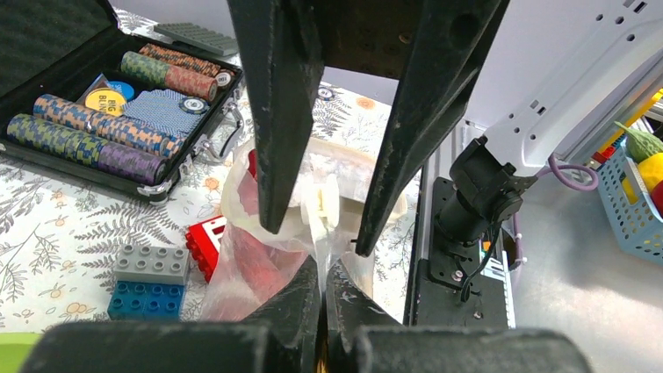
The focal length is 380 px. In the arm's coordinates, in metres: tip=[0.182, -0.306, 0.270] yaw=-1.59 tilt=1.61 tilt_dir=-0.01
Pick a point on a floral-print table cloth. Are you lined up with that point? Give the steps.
Floral-print table cloth: at (25, 246)
Spot straight below the gripper: below the image
Offset right in the image ≈ -0.261 m
Offset up in the image ≈ 0.148 m
Image right, in the arm's axes = (cos(yaw), sin(yaw)) = (cos(-1.59), sin(-1.59)) = (-0.019, -1.000)
Image up, in the arm's axes = (-sin(yaw), cos(yaw)) = (1.000, -0.019)
Move = offset right · image right + offset up · image up = -0.261 · (-0.019, -1.000) + 0.148 · (1.000, -0.019) = (0.153, 0.258) m
Target = tip + move = (0.182, -0.306) + (0.153, 0.258) = (0.335, -0.048) m
Distance to move = √(0.153² + 0.258²) = 0.300 m
Lined up (within 0.02 m)? 0.300 ≥ 0.02, so no
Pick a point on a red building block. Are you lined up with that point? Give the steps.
Red building block: at (205, 241)
Spot straight below the gripper: below the image
Offset right in the image ≈ -0.082 m
Offset up in the image ≈ 0.161 m
Image right, in the arm's axes = (cos(yaw), sin(yaw)) = (cos(-1.59), sin(-1.59)) = (-0.019, -1.000)
Image up, in the arm's axes = (-sin(yaw), cos(yaw)) = (1.000, -0.019)
Move = offset right · image right + offset up · image up = -0.082 · (-0.019, -1.000) + 0.161 · (1.000, -0.019) = (0.163, 0.079) m
Target = tip + move = (0.182, -0.306) + (0.163, 0.079) = (0.345, -0.227) m
Distance to move = √(0.163² + 0.079²) = 0.181 m
Lined up (within 0.02 m)? 0.181 ≥ 0.02, so no
